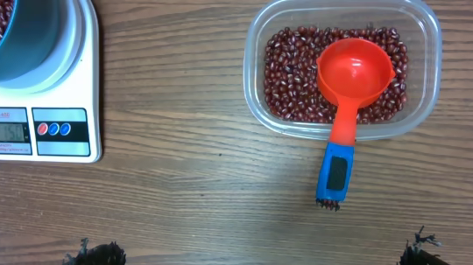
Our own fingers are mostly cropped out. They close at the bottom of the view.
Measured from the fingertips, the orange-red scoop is 229 mm away.
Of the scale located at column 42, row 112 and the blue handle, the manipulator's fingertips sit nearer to the blue handle.
